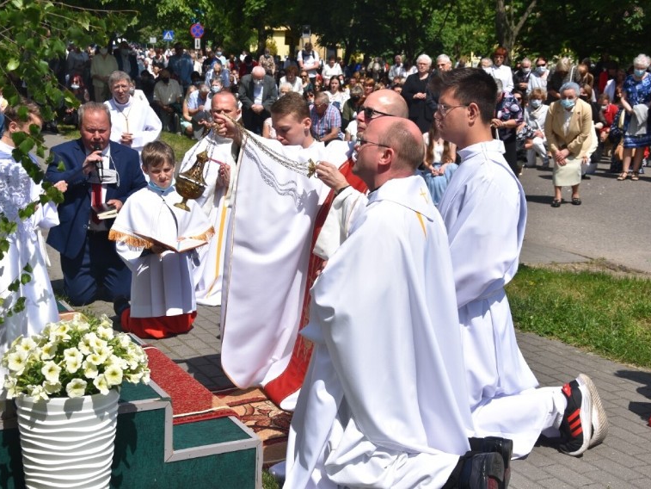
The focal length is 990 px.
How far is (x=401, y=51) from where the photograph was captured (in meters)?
40.8

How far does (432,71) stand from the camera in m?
14.5

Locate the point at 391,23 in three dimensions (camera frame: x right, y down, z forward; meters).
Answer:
(2.67, -8.89, 39.90)

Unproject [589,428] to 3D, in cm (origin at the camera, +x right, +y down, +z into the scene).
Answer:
(150, 104, 564)

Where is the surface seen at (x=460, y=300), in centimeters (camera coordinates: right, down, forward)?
(71, 30, 524)

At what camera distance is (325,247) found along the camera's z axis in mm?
5758

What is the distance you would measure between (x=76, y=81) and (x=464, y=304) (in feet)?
59.8

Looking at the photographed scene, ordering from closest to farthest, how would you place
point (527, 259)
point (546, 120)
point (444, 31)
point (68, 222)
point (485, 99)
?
point (485, 99)
point (68, 222)
point (527, 259)
point (546, 120)
point (444, 31)

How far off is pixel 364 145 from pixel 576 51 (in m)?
26.6

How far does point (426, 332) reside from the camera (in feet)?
14.6

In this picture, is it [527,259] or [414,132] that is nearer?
[414,132]

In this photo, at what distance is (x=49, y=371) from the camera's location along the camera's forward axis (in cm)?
394

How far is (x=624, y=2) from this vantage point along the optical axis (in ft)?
87.3

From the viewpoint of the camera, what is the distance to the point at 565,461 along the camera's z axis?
562 cm

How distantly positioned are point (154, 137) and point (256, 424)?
534 centimetres

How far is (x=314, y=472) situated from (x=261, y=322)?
1.81 meters

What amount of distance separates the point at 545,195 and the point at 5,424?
40.3ft

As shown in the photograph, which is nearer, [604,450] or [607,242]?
[604,450]

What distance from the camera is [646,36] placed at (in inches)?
1119

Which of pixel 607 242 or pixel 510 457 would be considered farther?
pixel 607 242

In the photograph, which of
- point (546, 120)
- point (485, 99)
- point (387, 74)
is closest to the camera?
point (485, 99)

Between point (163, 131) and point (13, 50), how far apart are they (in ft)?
63.4

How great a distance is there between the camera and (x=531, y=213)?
1404 centimetres
